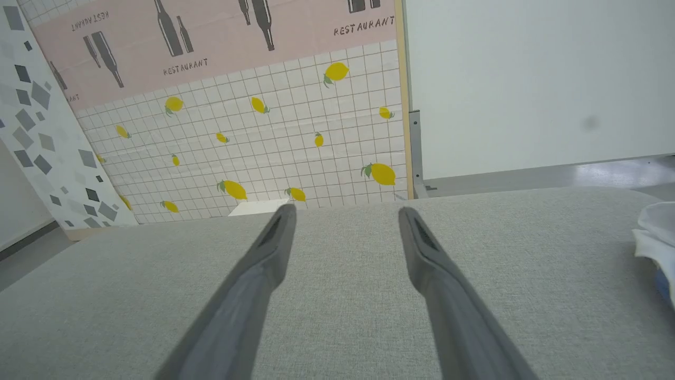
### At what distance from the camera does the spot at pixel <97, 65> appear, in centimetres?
89.4 cm

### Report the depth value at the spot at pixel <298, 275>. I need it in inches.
11.6 in

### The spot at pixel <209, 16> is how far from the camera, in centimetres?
78.2 cm

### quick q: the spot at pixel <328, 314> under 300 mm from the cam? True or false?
true

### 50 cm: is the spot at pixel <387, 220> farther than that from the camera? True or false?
false

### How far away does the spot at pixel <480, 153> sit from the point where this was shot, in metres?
1.020 m

